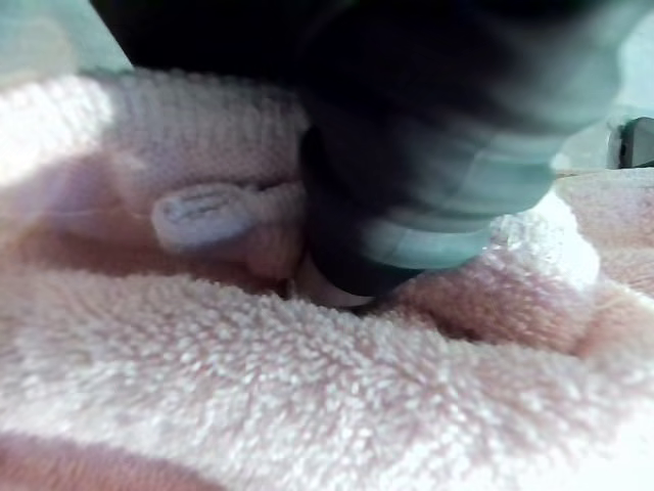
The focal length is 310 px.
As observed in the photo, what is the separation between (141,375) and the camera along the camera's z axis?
5.9 cm

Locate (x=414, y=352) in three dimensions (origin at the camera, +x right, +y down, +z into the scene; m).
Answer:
(0.016, 0.019, 0.061)

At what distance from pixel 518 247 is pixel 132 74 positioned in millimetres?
93

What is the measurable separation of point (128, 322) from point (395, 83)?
6.7 cm

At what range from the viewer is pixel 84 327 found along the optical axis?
0.199 ft

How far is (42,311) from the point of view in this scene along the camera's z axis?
62mm

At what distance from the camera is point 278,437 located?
6.1 cm

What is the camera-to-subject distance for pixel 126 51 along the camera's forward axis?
0.095 m

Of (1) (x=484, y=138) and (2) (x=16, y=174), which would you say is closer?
(1) (x=484, y=138)

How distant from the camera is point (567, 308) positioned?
0.064 meters

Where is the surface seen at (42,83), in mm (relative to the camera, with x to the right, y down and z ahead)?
(-65, -38, 67)

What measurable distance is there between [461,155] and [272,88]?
4.4cm

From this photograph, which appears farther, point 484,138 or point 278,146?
point 278,146

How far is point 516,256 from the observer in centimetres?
6.4

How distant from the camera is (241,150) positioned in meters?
0.070

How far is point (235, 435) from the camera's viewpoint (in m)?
0.065

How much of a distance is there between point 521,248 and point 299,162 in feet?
0.165

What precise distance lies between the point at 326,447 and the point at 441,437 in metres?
0.021

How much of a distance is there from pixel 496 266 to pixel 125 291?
3.14 inches

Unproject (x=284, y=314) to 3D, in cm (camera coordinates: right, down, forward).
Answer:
(-1.0, 1.2, 6.3)
